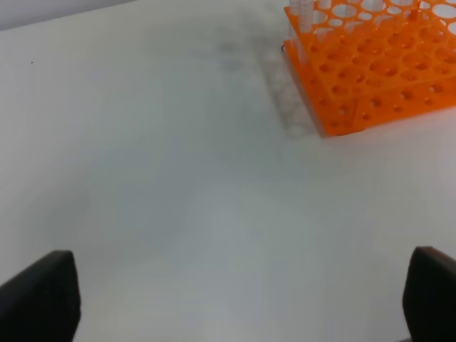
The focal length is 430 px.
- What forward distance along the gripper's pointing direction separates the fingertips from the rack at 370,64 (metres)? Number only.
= 0.352
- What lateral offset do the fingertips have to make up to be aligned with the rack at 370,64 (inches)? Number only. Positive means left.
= -5.6
